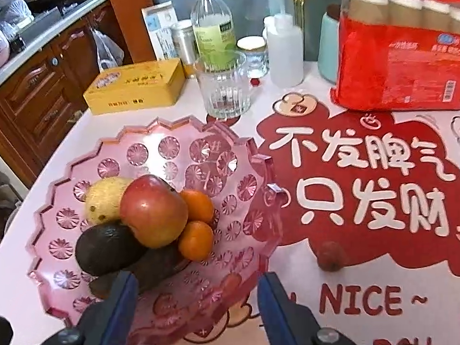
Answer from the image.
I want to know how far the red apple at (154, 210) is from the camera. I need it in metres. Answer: Roughly 0.259 metres.
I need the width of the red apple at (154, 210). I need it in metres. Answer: Probably around 0.066 metres.
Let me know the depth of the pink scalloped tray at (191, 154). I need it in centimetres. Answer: The camera is 36.4 centimetres from the pink scalloped tray at (191, 154).
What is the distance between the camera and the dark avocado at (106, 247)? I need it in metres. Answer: Its depth is about 0.281 metres.
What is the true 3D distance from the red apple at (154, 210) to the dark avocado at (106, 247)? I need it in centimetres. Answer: Estimated: 6.9 centimetres.
